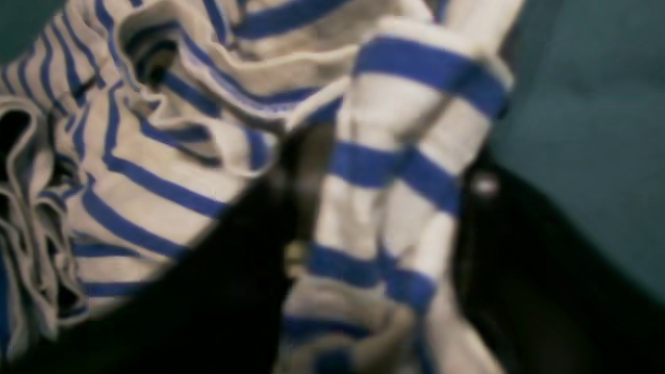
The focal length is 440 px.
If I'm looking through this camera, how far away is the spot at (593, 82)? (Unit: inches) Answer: 3.5 in.
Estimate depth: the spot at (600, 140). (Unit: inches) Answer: 3.6 in.
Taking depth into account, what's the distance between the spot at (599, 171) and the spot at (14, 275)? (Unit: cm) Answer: 22.3 cm.
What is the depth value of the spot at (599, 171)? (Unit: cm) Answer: 9.1 cm.
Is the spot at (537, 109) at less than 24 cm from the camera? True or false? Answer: True.
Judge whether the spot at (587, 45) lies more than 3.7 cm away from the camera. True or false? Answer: True.
